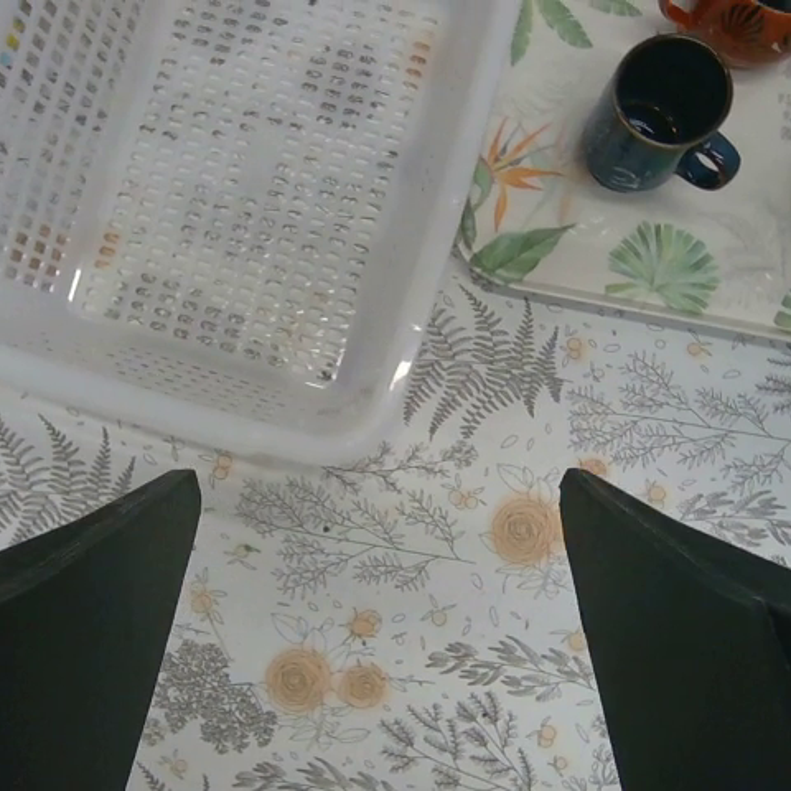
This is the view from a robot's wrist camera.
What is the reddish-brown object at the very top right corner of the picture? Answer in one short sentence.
It is a cup with a dark pattern on its side.
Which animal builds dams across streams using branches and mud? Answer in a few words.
The beaver
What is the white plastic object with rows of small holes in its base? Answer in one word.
Basket
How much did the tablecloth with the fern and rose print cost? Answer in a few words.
Can't tell from the photo
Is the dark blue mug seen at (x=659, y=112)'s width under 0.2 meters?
Yes.
